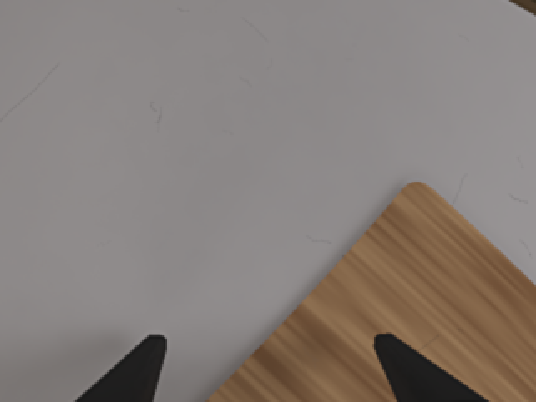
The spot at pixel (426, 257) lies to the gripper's right.
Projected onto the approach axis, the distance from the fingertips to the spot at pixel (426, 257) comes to 39 mm.
